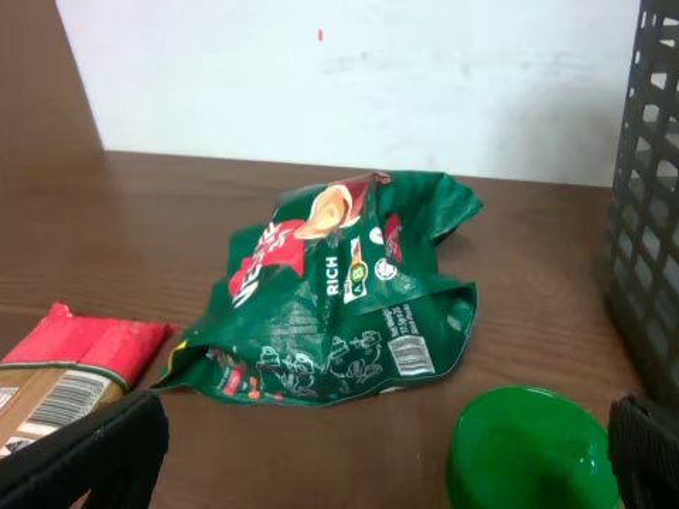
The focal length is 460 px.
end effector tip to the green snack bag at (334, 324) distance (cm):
18.0
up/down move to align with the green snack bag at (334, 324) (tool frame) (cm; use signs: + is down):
8.4
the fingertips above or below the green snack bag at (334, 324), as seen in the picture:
below
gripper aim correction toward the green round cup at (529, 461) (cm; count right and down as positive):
5.7, 8.0
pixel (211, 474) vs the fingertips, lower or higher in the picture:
lower
